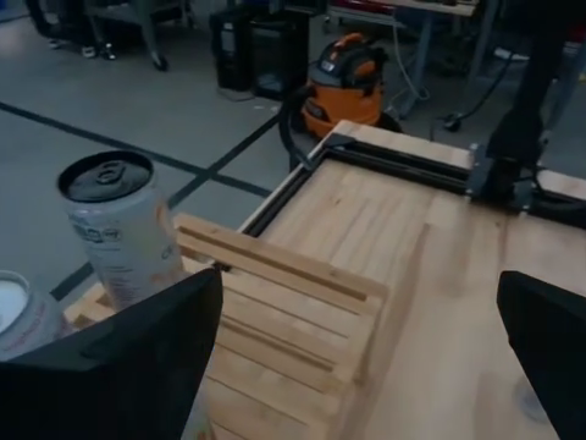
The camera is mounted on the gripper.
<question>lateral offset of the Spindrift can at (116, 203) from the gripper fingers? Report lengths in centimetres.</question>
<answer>left 13.7</answer>
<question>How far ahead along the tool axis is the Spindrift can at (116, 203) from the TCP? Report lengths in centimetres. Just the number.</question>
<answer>12.2</answer>
